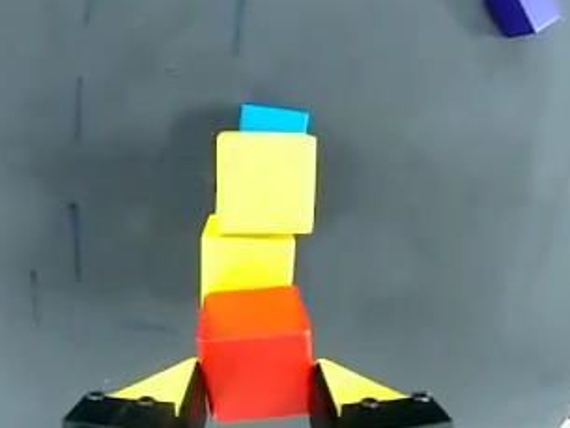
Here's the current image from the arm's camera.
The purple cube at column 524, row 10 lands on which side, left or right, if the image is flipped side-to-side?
Left
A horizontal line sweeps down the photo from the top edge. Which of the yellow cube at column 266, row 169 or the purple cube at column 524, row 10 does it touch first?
The purple cube
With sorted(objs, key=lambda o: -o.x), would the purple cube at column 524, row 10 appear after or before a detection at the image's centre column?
Before
